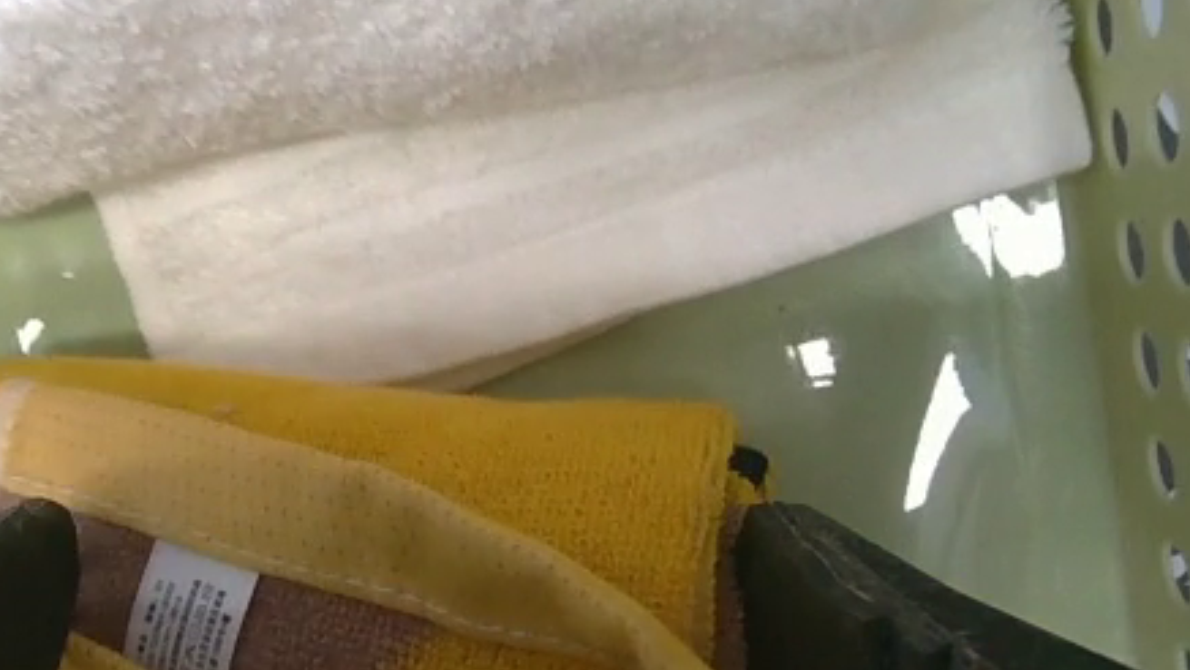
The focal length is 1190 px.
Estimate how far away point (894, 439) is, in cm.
18.3
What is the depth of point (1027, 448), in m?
0.179
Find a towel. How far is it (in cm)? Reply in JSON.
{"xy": [510, 23], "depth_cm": 14.5}
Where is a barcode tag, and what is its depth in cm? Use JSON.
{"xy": [197, 592], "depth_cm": 13.8}
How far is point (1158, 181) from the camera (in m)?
0.143
